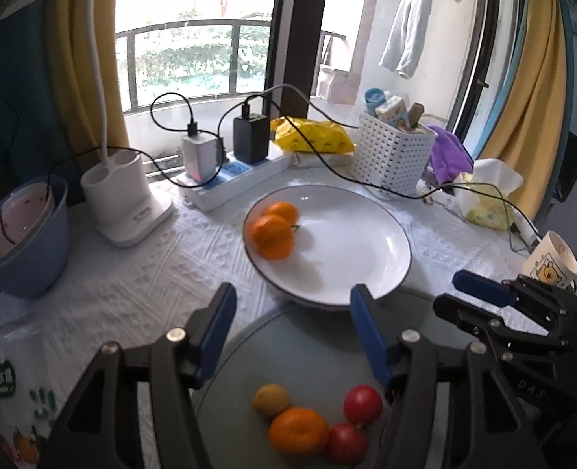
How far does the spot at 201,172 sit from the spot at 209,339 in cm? 24.8 centimetres.
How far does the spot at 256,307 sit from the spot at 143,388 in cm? 12.5 centimetres.
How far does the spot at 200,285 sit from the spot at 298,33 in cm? 40.6 centimetres.
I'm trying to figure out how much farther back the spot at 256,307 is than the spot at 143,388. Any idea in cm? 7.3 centimetres.
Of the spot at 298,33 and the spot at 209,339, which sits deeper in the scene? The spot at 298,33.
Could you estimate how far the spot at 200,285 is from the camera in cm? 21.7 centimetres.
